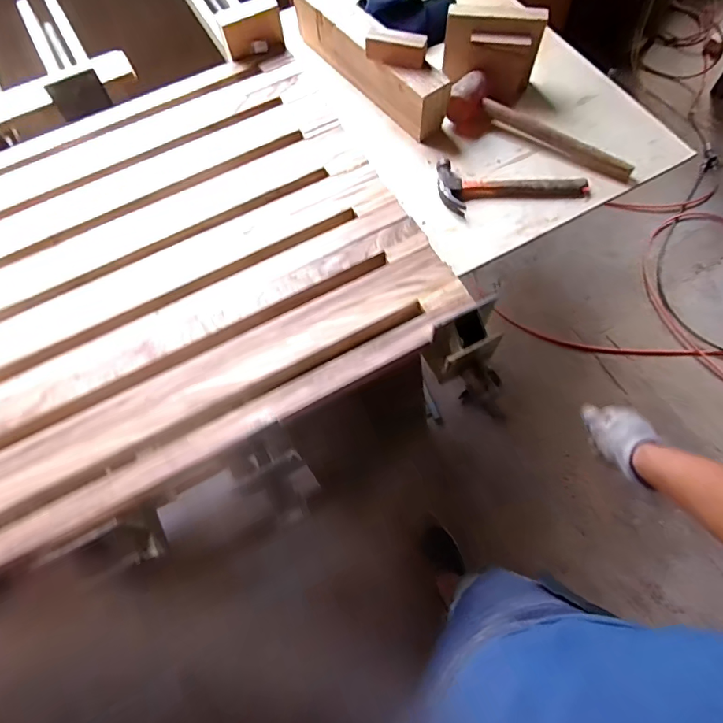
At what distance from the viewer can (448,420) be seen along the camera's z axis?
59.78 inches

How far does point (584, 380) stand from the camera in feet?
5.168

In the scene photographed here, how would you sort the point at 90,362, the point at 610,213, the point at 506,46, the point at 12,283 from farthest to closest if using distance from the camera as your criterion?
the point at 610,213 → the point at 506,46 → the point at 12,283 → the point at 90,362

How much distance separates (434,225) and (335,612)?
4.224ft

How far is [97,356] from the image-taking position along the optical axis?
742 mm

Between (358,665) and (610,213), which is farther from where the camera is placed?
(610,213)

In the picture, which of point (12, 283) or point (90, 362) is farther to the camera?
point (12, 283)

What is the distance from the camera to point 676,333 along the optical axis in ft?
5.384

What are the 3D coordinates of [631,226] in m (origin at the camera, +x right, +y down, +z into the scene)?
(1.028, -0.515, 1.722)

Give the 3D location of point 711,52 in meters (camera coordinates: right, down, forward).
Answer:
(1.460, -1.289, 1.885)

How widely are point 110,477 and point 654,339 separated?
5.757 feet

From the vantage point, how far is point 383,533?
150.3cm

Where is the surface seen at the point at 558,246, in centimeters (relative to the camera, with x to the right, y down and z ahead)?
(74.3, -43.3, 170.9)

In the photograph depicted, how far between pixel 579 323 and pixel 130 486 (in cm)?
156.4

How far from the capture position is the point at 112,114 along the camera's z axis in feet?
3.116

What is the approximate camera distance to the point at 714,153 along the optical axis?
5.883ft

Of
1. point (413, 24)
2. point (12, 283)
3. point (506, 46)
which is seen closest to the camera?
point (12, 283)

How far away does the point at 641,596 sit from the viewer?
1.309 meters

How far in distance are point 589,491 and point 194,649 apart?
1363 mm

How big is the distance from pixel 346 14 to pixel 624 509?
155.3cm

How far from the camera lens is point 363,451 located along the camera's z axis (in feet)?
4.920

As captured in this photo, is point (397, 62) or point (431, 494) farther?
point (431, 494)

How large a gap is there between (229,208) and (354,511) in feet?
3.512
